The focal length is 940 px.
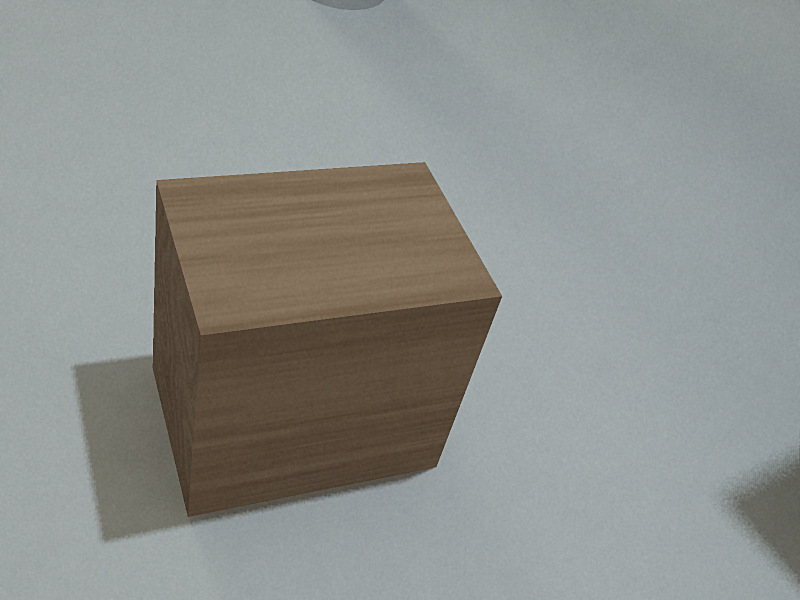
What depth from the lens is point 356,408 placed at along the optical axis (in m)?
0.215

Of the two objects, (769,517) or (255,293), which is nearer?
(255,293)

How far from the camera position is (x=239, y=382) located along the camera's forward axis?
19.4 centimetres

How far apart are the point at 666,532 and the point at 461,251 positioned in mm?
98

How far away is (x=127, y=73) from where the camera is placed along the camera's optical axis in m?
0.345

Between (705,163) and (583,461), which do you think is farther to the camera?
(705,163)

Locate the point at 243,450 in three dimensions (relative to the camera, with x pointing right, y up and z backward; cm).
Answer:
(-3.5, -3.4, -21.2)

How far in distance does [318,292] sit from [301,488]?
0.204ft

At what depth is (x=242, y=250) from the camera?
198mm

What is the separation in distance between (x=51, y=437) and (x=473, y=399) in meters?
0.112

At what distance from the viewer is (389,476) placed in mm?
243

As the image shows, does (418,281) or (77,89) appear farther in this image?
(77,89)

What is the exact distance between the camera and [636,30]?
1.478 feet

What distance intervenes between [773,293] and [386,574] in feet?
0.598

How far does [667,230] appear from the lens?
1.123 feet

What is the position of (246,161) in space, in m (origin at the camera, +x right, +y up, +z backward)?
(-0.052, 0.047, -0.323)

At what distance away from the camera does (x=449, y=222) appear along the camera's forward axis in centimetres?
21.8
